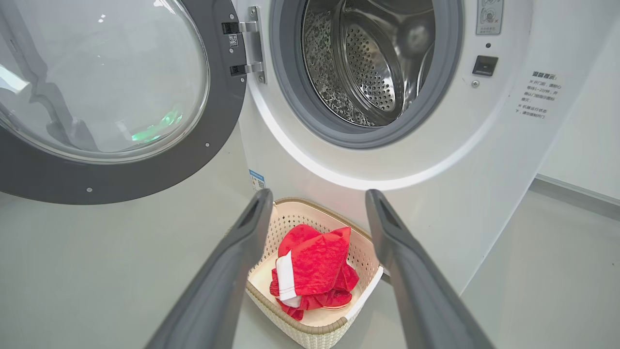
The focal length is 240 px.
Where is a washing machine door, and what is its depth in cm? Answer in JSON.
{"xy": [121, 180], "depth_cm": 38.2}
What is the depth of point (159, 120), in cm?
38.0
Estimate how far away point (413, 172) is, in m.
0.381
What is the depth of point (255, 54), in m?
0.461
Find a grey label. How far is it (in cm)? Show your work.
Location: (488, 17)
Opposite edges: (477, 16), (502, 18)
Size in pixels = √((502 − 477)² + (18 − 16)²) = 25 px
True size ≈ 2.4 cm
Depth = focal length × true size ÷ size in pixels = 240 × 2.4 ÷ 25 = 23.0 cm
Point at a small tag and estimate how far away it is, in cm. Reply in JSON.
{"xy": [232, 40], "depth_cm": 42.1}
